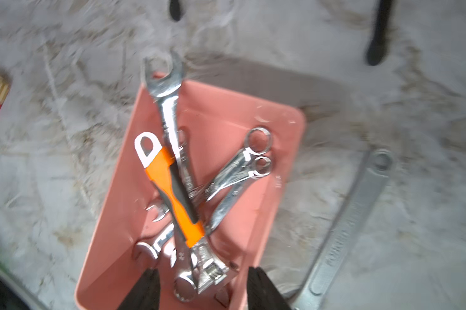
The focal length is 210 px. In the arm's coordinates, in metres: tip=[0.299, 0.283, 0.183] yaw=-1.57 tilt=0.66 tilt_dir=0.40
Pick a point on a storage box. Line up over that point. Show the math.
Storage box: pixel (115, 219)
Where the gripper would land: (245, 223)
Error right in the image: about -0.133 m
Error up in the image: about 0.006 m
Image right, in the arm's axes = (cos(yaw), sin(yaw)) = (cos(-1.57), sin(-1.57)) = (0.001, -1.000)
Image up, in the arm's axes = (-sin(yaw), cos(yaw)) = (1.000, 0.001)
Move = error right * image right + error up * image up = -0.133 * (0.001, -1.000) + 0.006 * (1.000, 0.001) = (0.006, 0.133) m
New position = tip + move = (0.299, 0.283) + (0.006, 0.133) = (0.305, 0.416) m
Distance to move = sqrt(0.006^2 + 0.133^2) = 0.133 m
Lined up already (within 0.02 m)? 0.133 >= 0.02, so no
